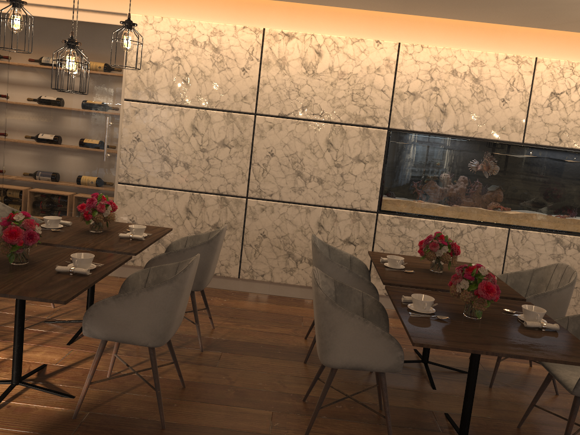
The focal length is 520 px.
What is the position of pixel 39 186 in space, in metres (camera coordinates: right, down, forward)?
(-2.42, -0.31, 5.08)

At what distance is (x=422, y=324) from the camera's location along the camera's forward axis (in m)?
2.63

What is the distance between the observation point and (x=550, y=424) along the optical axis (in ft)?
10.7

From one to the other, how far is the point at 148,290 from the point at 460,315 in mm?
1640

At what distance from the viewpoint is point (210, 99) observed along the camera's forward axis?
484 centimetres

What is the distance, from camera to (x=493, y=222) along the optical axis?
4.94 m

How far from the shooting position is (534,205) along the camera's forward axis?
4898 mm

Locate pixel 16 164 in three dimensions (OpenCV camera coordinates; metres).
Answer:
(-2.64, -0.52, 5.06)

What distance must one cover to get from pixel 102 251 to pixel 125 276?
190 centimetres

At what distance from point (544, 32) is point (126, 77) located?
12.7 ft

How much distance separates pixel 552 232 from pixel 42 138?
492 centimetres

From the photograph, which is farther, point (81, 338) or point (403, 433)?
point (81, 338)

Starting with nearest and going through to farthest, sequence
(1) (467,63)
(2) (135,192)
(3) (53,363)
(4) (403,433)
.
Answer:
(4) (403,433) → (3) (53,363) → (1) (467,63) → (2) (135,192)

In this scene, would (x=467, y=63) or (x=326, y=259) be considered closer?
(x=326, y=259)

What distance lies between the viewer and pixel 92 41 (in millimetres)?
4844

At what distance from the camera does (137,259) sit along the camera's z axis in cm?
512

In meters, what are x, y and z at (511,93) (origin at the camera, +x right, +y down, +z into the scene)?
(2.02, -1.13, 4.73)

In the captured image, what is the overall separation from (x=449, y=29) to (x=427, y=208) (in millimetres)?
1647

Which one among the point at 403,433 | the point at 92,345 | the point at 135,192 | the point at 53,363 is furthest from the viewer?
the point at 135,192

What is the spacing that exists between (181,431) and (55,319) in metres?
1.75

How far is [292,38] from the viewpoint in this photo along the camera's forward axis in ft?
15.5

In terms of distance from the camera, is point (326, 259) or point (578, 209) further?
point (578, 209)

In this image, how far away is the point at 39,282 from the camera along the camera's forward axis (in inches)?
103
